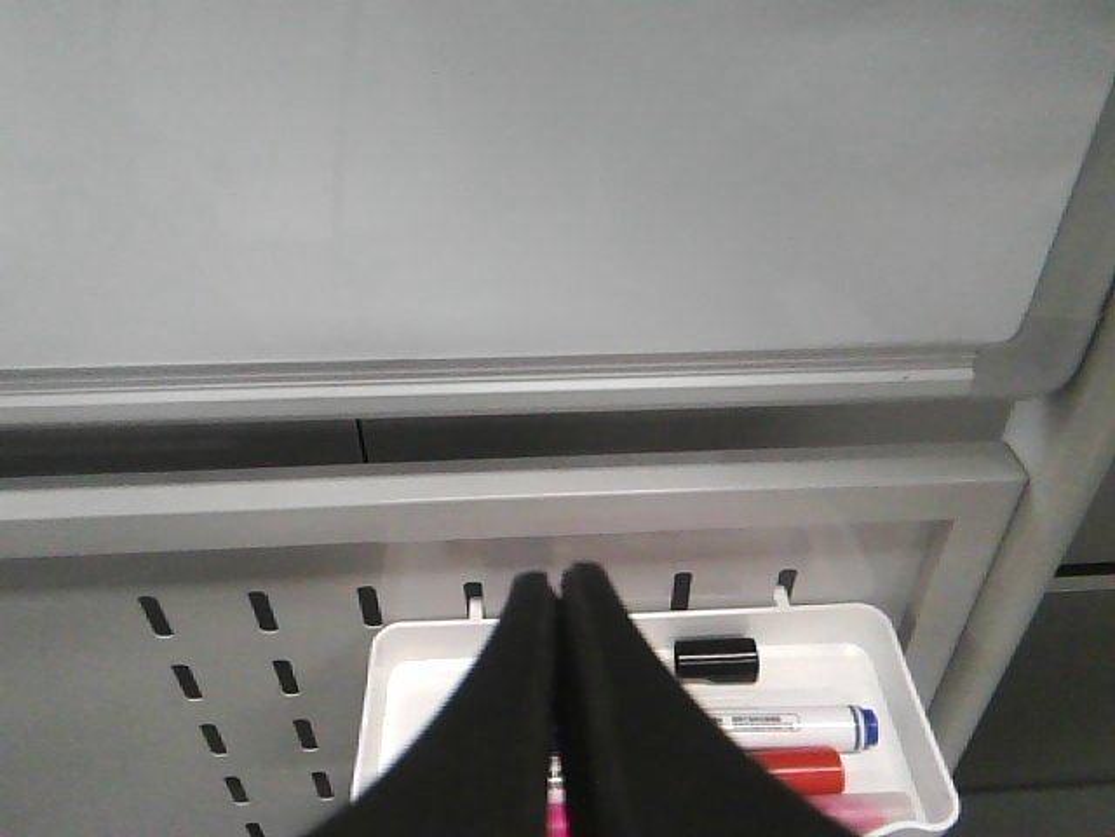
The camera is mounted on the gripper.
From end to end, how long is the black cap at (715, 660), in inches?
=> I'd guess 1.3 in.
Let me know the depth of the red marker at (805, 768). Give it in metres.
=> I'd say 0.298 m.
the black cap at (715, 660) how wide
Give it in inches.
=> Around 0.7 in across.
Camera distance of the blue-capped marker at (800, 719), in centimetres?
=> Depth: 31.3 cm.
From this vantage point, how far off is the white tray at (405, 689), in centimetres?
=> 32.4 cm or so.
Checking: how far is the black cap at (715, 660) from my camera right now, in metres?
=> Looks like 0.333 m.
